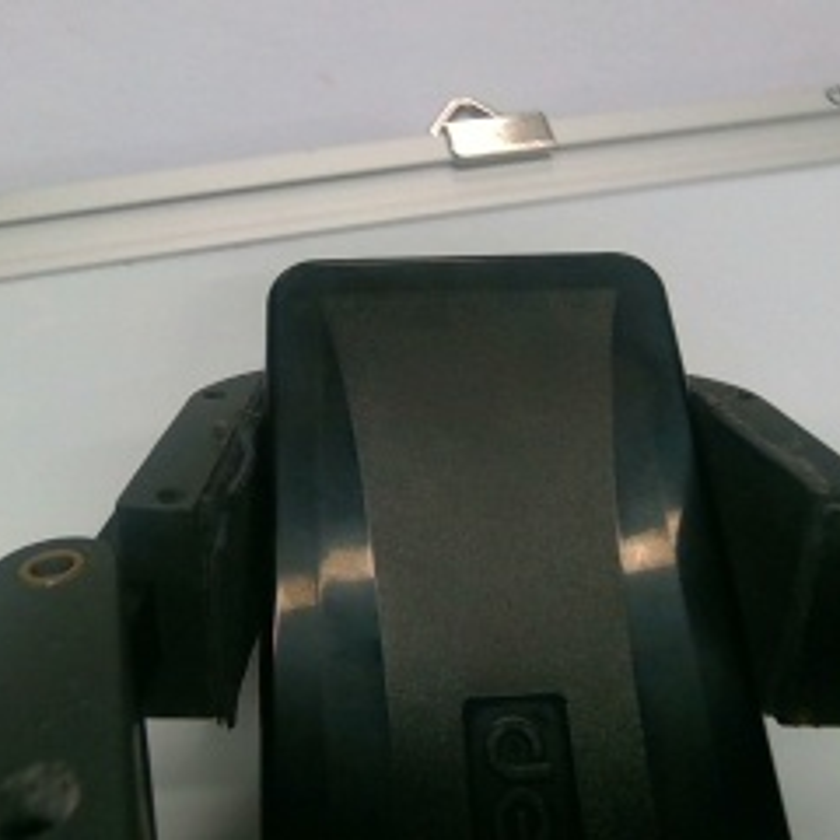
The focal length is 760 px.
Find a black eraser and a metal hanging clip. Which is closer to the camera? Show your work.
Black eraser: at (470, 509), depth ≈ 8.1 cm
Metal hanging clip: at (495, 134), depth ≈ 13.3 cm
Depths: 8.1 < 13.3
Closer to the camera: black eraser
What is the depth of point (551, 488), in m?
0.082
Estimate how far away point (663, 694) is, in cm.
7.3
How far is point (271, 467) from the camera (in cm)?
8.6
